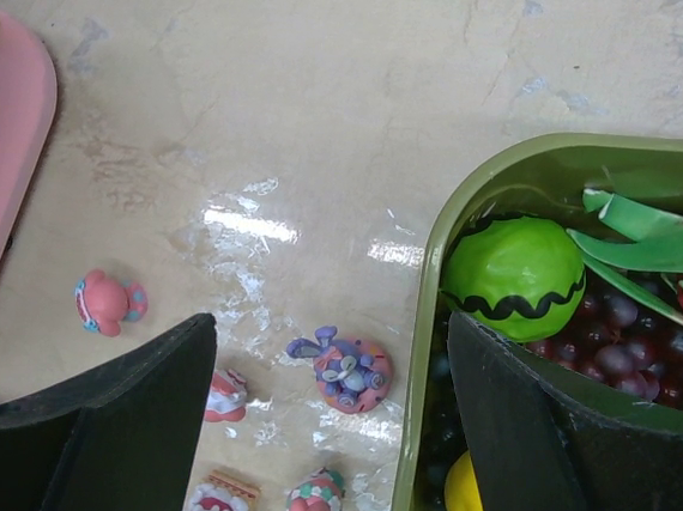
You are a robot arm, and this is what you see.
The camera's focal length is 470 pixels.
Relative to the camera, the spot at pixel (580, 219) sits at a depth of 31.6 cm.
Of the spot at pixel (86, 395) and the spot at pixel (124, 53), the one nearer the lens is the spot at pixel (86, 395).
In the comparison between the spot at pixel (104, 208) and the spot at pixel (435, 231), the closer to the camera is the spot at pixel (435, 231).
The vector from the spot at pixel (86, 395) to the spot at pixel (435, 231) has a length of 18.2 cm.
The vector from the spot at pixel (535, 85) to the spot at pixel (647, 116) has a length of 9.2 cm.
